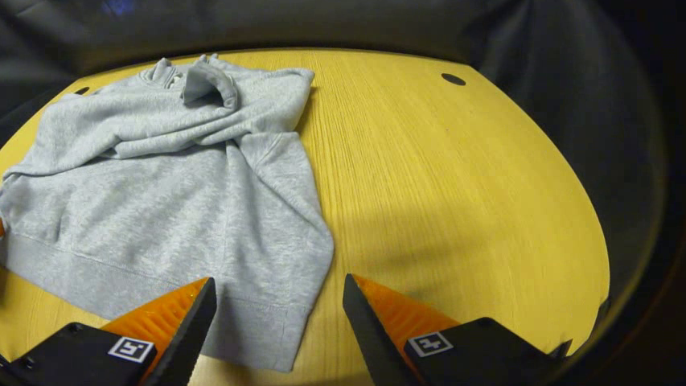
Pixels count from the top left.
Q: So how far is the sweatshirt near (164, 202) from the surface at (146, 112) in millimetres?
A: 136 millimetres
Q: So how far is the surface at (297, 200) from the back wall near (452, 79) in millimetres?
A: 472 millimetres
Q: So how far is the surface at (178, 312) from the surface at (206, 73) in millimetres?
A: 229 millimetres
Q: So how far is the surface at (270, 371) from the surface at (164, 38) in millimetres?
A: 686 millimetres
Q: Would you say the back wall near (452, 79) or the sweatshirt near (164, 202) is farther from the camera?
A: The back wall
